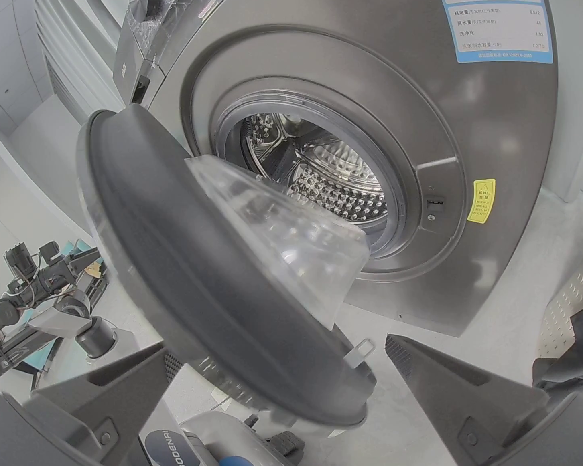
### Which of these is closer to the viewer: the surface at column 336, row 52 or the surface at column 409, row 408?
surface at column 336, row 52

### How do the surface at column 259, row 43 and the surface at column 419, row 87 compare, which is closer to the camera?
surface at column 419, row 87

### Which one is closer up, the surface at column 462, row 169 or the surface at column 289, row 155?
surface at column 462, row 169

### Where along the depth axis is the surface at column 338, row 106, counting from the camera? Answer in centimetres. Digits only.
16.7

### Determine the distance from the surface at column 338, row 106 to the surface at column 289, row 155. Answer in centimetres. Digits only.
45.0

### Calculate the distance from the surface at column 419, row 87 to the surface at column 462, row 169. Answer in centimetres. Digits only.
7.6

### How far do you reckon the surface at column 259, row 43 is from the surface at column 336, row 52? Answer in centimetres. Digits only.
7.1

